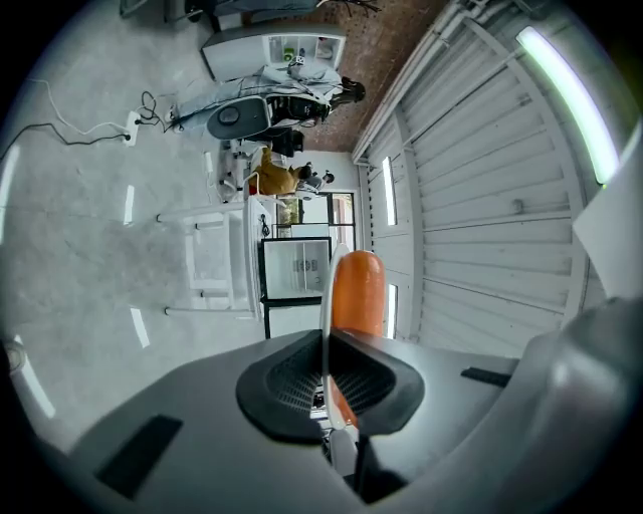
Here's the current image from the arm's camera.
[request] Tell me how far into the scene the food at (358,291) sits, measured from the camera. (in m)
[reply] About 0.11 m
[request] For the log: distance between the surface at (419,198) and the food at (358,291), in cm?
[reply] About 250 cm
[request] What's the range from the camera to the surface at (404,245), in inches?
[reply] About 98 in
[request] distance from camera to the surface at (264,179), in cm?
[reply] About 174 cm
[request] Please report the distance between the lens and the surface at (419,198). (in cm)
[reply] About 196 cm
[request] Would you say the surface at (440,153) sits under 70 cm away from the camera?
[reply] No
